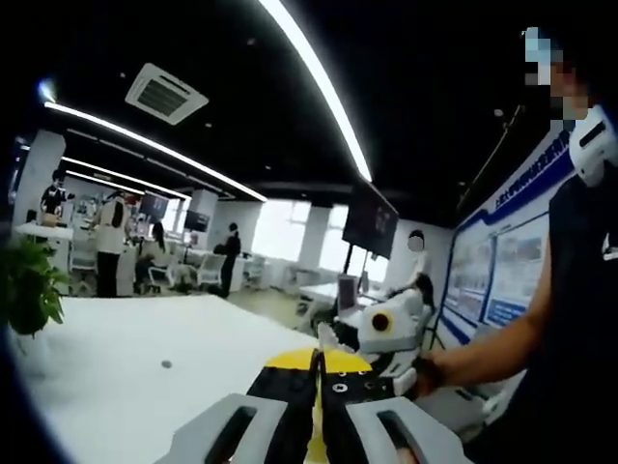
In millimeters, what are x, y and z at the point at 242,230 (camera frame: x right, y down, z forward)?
(-2210, -648, 5596)

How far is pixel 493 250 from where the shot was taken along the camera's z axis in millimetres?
1879

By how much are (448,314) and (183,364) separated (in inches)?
150.71

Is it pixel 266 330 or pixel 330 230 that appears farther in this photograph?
pixel 330 230

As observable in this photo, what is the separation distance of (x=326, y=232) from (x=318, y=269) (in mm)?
937

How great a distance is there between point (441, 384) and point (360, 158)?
100.95 inches

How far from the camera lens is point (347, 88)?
5.102ft

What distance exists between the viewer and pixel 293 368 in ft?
0.267

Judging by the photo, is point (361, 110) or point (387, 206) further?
point (361, 110)

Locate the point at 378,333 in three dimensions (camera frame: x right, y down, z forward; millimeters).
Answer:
(73, 100, 234)

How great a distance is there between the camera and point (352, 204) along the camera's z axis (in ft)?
3.072

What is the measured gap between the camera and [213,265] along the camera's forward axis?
2.984m

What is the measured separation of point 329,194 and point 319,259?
160.4 centimetres

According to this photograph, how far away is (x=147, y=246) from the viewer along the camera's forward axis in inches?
83.84

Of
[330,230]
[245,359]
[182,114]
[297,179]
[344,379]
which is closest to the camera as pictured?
[344,379]

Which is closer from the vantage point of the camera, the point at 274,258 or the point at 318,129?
the point at 318,129

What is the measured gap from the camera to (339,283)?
1.074 m

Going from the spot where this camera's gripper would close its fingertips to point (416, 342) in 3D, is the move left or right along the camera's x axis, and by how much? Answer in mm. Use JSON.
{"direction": "right", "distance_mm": 121}

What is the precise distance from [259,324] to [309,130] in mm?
2541

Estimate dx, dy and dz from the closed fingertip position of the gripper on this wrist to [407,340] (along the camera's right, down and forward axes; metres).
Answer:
(0.107, 0.054, 0.089)

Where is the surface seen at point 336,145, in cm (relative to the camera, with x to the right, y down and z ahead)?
(25.7, -162.9, 279.4)

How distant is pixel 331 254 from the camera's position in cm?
494.5

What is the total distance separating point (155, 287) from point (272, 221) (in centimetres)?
373.1

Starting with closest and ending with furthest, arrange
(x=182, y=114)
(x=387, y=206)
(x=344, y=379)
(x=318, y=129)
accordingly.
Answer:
(x=344, y=379) → (x=387, y=206) → (x=182, y=114) → (x=318, y=129)

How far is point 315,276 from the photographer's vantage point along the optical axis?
4818 mm

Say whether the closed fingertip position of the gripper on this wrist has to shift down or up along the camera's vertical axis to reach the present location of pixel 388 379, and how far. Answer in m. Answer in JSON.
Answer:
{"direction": "down", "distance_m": 0.086}

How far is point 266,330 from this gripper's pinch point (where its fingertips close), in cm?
92.0
